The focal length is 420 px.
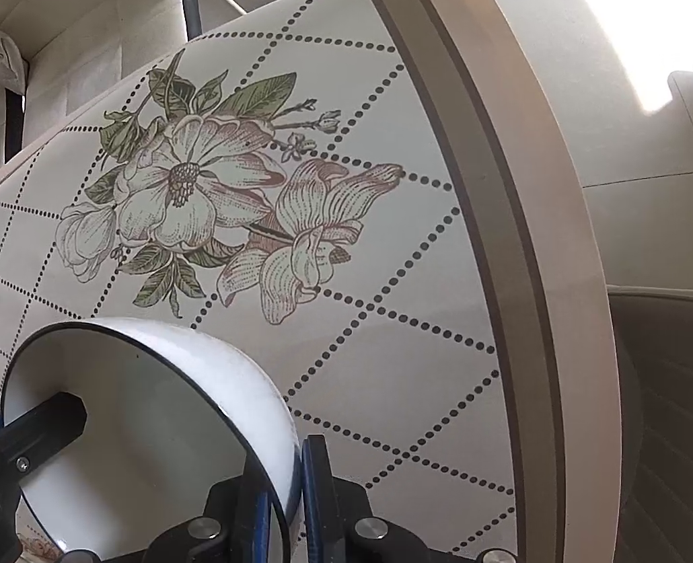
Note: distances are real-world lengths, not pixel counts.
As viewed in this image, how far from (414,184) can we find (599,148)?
0.84 m

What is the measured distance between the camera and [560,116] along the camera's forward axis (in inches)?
30.31

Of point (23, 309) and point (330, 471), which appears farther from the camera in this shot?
point (23, 309)

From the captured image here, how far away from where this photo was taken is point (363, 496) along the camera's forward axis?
3.43 inches

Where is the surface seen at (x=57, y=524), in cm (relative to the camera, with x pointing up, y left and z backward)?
(-8.8, 10.5, -10.6)

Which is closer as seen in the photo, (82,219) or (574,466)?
(574,466)

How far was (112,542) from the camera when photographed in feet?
0.39

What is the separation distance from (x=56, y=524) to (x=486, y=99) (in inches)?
9.29

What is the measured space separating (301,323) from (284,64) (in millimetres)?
117

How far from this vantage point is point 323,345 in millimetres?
172

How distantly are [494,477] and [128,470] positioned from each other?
0.15 metres

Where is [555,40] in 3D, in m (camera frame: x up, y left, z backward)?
(0.568, -0.498, -0.753)

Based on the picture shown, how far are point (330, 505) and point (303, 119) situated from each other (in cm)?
14.8

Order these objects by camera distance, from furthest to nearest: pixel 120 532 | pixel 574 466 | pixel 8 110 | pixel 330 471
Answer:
pixel 8 110 > pixel 574 466 > pixel 120 532 > pixel 330 471

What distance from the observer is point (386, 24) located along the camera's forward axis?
0.16m

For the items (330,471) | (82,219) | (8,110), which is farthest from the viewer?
(8,110)

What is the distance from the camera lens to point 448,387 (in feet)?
0.53

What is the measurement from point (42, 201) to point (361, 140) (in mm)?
198

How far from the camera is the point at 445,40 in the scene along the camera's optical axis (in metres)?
0.15

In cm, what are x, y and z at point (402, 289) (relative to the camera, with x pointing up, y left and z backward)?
(-0.3, -2.2, -16.4)

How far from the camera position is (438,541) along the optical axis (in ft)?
0.54

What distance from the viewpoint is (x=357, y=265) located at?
0.17m
